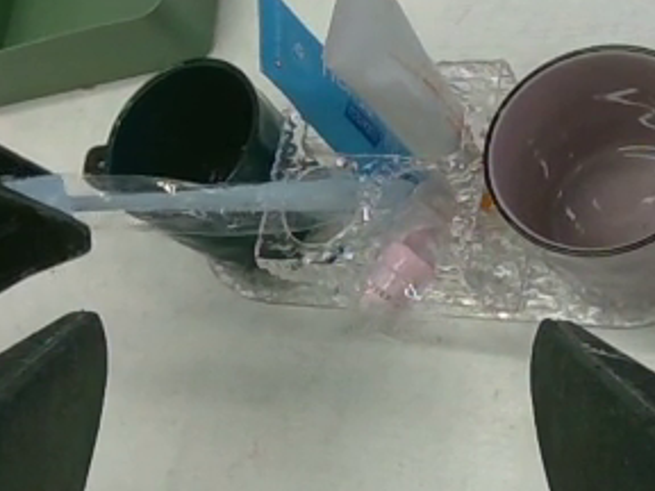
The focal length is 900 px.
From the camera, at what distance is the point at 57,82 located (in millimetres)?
605

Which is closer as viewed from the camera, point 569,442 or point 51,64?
point 569,442

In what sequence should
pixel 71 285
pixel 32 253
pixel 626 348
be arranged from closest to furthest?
pixel 32 253 < pixel 626 348 < pixel 71 285

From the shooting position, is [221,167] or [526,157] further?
[221,167]

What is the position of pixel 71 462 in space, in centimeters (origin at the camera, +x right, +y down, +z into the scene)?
(-3.8, 3.2, 13.2)

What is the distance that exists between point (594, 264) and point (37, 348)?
0.822ft

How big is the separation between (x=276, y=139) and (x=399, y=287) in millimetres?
176

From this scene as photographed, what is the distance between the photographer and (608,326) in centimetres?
40.1

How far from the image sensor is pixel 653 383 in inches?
4.33

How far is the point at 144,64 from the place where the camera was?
57.3 centimetres

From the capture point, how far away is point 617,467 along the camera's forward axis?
0.347 ft

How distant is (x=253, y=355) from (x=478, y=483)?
139mm

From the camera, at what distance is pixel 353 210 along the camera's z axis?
0.38 meters

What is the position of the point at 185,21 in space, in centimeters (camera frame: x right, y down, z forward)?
(-8.7, -13.7, 54.3)

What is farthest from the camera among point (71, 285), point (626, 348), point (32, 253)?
point (71, 285)

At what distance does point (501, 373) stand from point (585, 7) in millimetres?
196

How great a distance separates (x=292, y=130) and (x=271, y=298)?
0.363 ft

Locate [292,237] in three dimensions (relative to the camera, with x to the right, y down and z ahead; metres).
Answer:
(-0.016, -0.004, 0.402)

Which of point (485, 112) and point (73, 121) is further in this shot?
point (73, 121)

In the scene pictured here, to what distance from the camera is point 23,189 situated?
1.150ft

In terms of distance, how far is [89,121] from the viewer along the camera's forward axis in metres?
0.60

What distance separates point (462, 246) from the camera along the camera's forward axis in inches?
13.85

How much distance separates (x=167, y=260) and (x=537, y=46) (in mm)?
241
